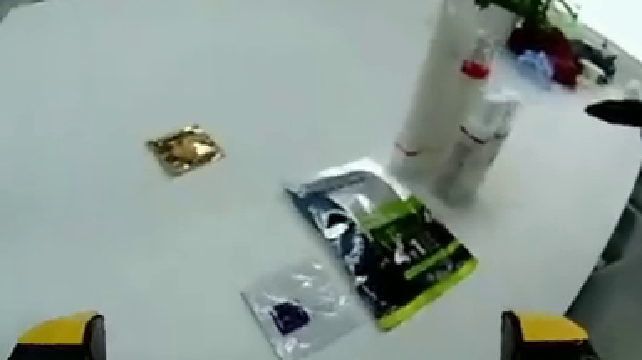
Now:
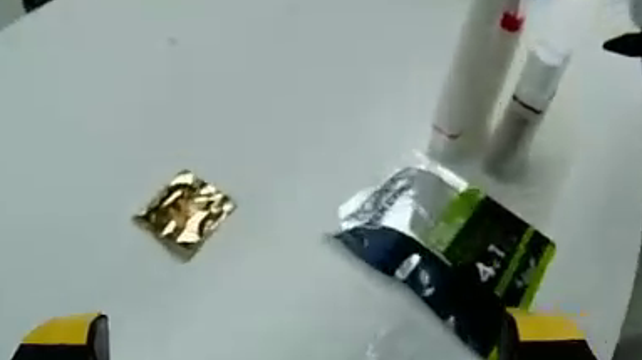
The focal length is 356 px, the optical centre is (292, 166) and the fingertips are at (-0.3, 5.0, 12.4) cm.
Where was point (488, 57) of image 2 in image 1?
[443, 90]
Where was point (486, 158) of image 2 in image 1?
[436, 181]
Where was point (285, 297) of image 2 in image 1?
[235, 220]
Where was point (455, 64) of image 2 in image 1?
[416, 92]
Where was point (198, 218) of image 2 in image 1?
[193, 155]
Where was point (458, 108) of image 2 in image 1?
[415, 129]
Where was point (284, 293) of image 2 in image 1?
[234, 217]
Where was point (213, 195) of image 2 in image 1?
[210, 144]
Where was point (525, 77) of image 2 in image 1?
[472, 112]
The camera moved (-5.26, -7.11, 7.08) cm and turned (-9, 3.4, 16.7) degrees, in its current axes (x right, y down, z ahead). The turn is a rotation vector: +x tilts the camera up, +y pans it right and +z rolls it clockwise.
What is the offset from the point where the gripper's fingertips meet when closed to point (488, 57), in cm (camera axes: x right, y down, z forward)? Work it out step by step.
In image 1: (443, 90)
Lens distortion: too large to triangulate
Depth by eye: about 21.5 cm
Right of the camera: about 13.9 cm
Down from the camera: about -7.7 cm
Offset = (right, down, depth) - fingertips = (13.9, -7.7, 21.5) - (-0.3, 5.0, 12.4) = (14.2, -12.7, 9.1) cm
Between the fingers? no
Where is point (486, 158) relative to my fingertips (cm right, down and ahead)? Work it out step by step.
In image 1: (436, 181)
Lens distortion: too large to triangulate
Depth by eye: about 28.1 cm
Right of the camera: about 17.2 cm
Down from the camera: about -0.7 cm
Offset = (right, down, depth) - fingertips = (17.2, -0.7, 28.1) - (-0.3, 5.0, 12.4) = (17.5, -5.7, 15.7) cm
Between the fingers? no
